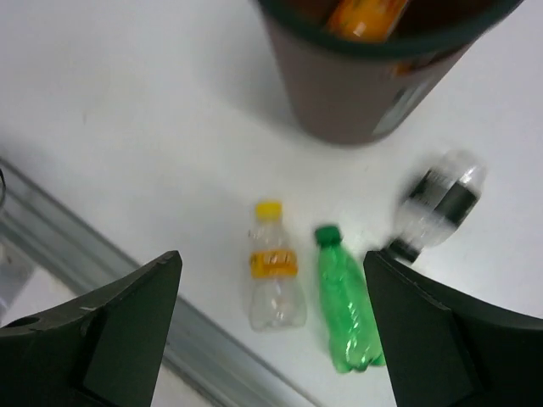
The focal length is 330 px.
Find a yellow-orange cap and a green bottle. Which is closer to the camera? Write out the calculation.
Yellow-orange cap: pixel (268, 209), depth ≈ 39.4 cm
Green bottle: pixel (355, 342), depth ≈ 33.6 cm
Comparison: 33.6 < 39.4
Answer: green bottle
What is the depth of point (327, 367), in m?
0.394
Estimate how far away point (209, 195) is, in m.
0.436
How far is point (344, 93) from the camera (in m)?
0.249
